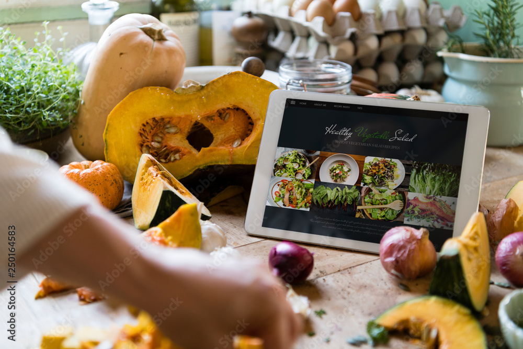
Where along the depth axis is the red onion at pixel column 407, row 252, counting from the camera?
I'd say 24.7 in.
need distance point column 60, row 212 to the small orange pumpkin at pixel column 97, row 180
Approximately 11.0 in.
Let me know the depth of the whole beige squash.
Somewhere near 33.0 in.
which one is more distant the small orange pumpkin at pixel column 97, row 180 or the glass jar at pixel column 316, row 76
The glass jar is the farther one.
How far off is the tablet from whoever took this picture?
27.6 in.
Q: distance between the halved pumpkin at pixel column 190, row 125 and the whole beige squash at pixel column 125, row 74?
My estimate is 4.4 in.
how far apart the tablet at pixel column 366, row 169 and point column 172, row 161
Straight line: 9.4 in.
